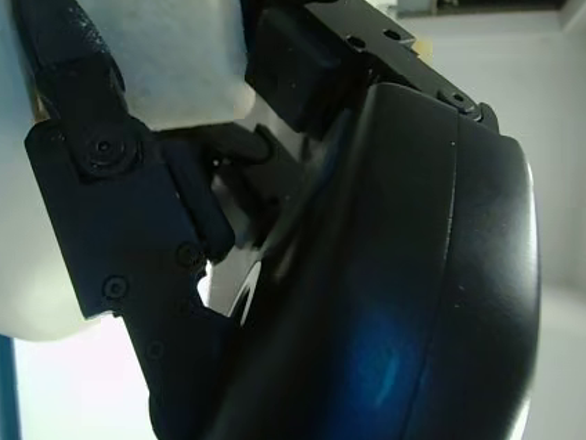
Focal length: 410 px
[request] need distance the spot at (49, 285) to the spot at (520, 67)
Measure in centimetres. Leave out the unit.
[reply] 532
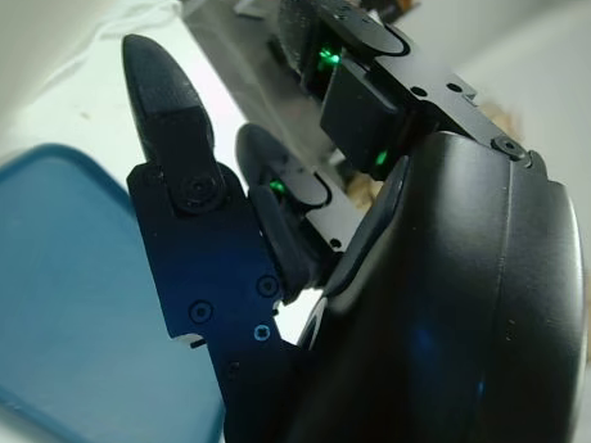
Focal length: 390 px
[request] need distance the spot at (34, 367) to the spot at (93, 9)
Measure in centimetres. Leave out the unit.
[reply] 19
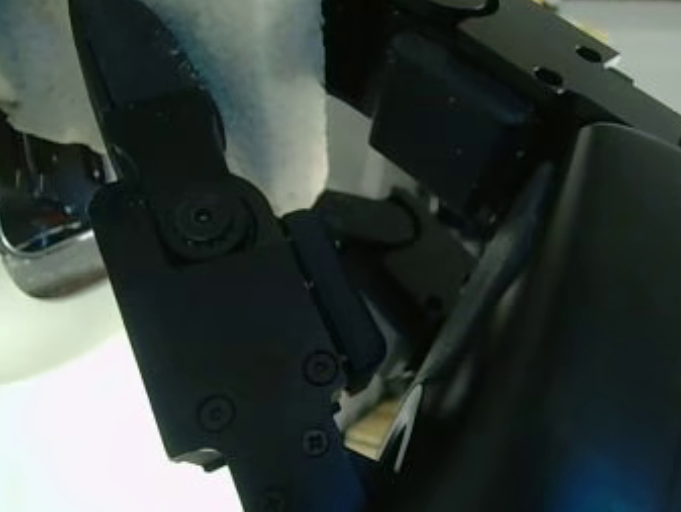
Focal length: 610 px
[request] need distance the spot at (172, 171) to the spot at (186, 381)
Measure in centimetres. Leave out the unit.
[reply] 3
